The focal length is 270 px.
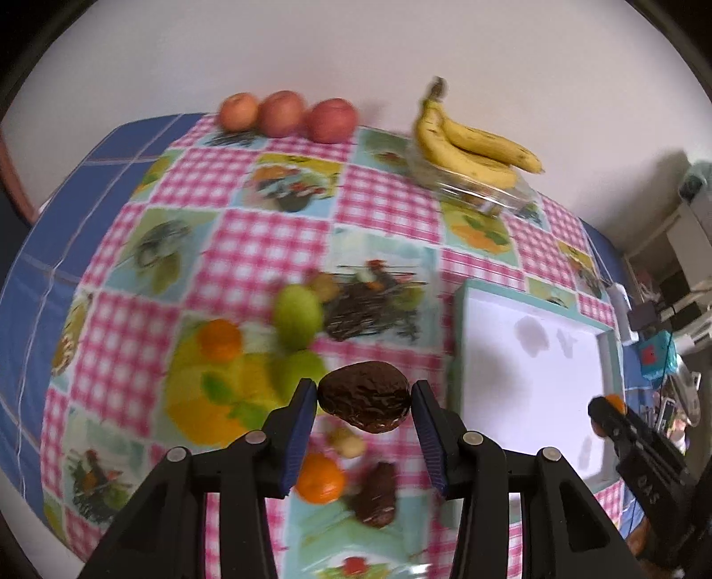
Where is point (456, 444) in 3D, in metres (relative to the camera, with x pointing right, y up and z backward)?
(0.027, -0.037, -0.068)

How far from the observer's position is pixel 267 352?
0.206 meters

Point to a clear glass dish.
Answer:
(481, 191)

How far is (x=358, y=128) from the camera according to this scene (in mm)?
368

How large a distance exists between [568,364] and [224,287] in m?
0.385

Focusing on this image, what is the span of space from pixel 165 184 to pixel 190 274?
158 mm

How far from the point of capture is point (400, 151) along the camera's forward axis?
1.177 feet

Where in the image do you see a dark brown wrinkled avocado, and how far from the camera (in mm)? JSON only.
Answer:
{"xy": [365, 403], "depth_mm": 105}

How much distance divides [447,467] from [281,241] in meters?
0.238

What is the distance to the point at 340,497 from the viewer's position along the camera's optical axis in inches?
6.70

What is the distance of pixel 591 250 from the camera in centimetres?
38.5

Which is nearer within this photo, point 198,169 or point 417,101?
point 198,169

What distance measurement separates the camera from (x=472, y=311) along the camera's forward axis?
0.838 feet

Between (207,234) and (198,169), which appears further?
(198,169)

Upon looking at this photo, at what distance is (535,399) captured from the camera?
231 millimetres

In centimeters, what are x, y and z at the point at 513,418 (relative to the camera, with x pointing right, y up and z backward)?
(14.7, -10.1, -21.9)

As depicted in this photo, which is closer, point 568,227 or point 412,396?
point 412,396

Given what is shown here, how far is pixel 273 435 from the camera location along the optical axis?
0.073 m

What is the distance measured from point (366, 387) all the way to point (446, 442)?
4.5 centimetres
